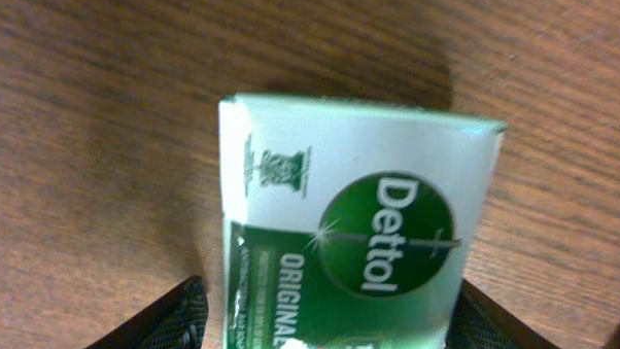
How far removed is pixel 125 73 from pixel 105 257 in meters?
0.056

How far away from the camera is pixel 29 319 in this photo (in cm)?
10.6

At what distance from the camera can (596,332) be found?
0.383 feet

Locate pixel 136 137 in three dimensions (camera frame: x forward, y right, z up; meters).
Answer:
(0.089, -0.046, 0.010)

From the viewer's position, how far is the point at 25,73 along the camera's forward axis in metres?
0.085

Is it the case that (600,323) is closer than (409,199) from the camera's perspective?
No

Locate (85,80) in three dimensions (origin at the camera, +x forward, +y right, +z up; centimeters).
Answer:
(8.5, -5.7, 2.4)

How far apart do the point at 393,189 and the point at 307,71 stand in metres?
0.041

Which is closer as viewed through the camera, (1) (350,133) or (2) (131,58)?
(1) (350,133)

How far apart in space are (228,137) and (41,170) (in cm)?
6.8

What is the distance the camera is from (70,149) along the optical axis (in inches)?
3.59

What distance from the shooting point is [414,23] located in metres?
0.085

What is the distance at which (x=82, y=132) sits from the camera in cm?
8.9

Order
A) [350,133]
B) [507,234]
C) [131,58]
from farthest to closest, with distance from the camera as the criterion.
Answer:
[507,234] → [131,58] → [350,133]

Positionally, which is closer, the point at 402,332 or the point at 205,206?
the point at 402,332

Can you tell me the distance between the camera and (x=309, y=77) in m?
0.087

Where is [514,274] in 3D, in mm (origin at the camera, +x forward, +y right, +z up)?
(108, 67, -33)

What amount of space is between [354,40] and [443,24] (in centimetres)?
2.3

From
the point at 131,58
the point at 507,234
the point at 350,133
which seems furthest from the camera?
the point at 507,234

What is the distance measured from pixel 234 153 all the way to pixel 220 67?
3.4cm

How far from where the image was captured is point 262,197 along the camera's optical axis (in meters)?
0.064

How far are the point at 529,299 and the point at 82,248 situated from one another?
14.5cm

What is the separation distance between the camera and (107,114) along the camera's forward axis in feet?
0.286
